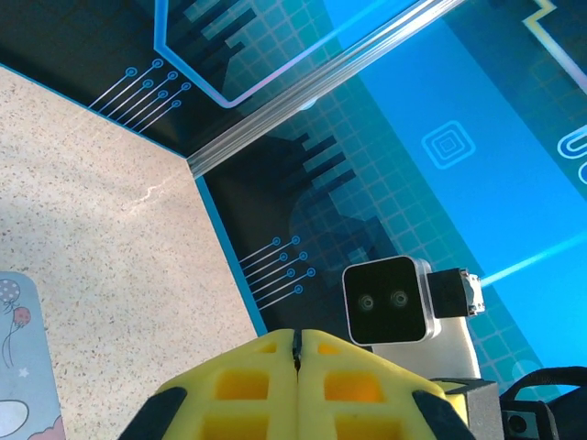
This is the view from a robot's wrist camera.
The point at x=88, y=35 has a depth from the camera of 0.481 m.
Measured point to point, the point at x=581, y=312 and the point at x=13, y=255 are 0.753 m apart.
The camera sees the point at x=13, y=255 at a depth of 0.332 m.
